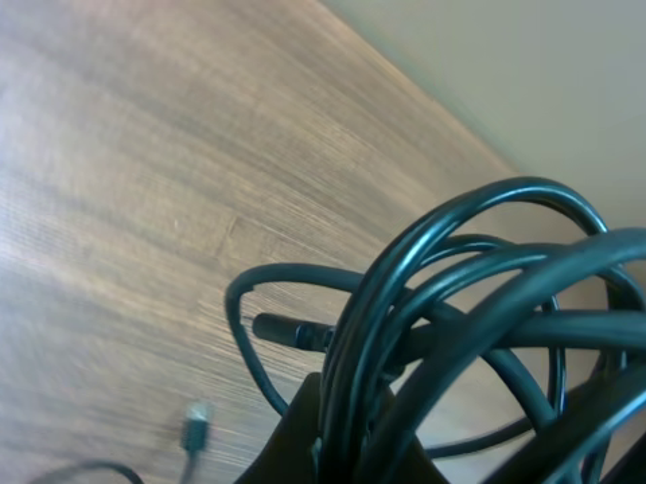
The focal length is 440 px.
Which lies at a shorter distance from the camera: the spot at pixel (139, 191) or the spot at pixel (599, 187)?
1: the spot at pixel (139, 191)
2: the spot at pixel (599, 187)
1: the spot at pixel (139, 191)
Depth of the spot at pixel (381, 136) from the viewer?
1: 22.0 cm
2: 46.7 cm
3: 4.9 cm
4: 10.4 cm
2: 46.7 cm
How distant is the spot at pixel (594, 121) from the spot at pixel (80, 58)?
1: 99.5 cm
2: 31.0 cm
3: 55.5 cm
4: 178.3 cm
3: 55.5 cm
